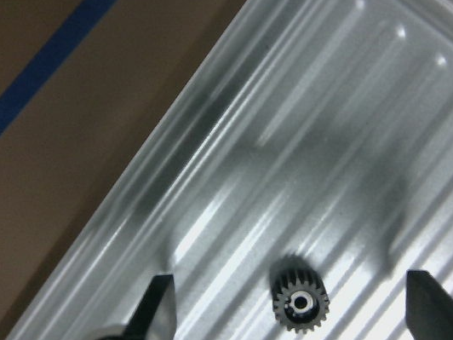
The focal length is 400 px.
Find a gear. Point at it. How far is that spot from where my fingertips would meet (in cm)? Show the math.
Where the fingertips would meet: at (288, 283), depth: about 16.0 cm
Gear: at (300, 294), depth: about 14.9 cm
Ahead = object depth - fingertip depth = 14.9 - 16.0 = -1.1 cm
Right of the fingertips: about 0.4 cm
Down from the fingertips: about 0.0 cm
Straight-line distance = sqrt(ahead^2 + right^2 + down^2) = sqrt((-1.1)^2 + 0.4^2 + 0.0^2) = 1.2 cm
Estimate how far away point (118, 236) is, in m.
0.16
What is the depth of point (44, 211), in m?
0.16
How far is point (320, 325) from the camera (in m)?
0.15
